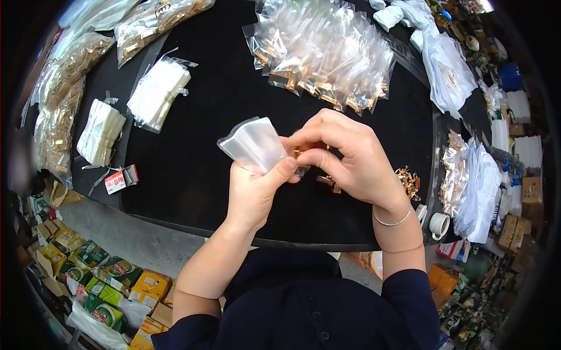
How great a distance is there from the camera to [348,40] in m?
0.238

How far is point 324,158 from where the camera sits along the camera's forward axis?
0.596 feet

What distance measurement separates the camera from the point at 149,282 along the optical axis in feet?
2.530

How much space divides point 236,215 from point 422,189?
0.453 m

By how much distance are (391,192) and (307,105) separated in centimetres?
19.4

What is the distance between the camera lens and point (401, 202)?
0.184 m

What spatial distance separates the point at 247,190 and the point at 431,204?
0.509m

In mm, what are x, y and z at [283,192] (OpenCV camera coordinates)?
(-1, 19, 285)

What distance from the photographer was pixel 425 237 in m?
0.397

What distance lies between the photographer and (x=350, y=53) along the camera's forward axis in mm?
248

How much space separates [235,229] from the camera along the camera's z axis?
211 mm

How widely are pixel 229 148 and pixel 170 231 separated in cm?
102.0

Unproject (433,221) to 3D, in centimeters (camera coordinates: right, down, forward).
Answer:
(44.9, 12.3, 38.3)

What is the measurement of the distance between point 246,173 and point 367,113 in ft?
0.838

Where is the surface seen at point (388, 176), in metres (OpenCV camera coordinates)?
(0.105, -0.003, 0.157)

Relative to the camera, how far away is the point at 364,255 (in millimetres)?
630

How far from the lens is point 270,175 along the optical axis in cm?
20.7
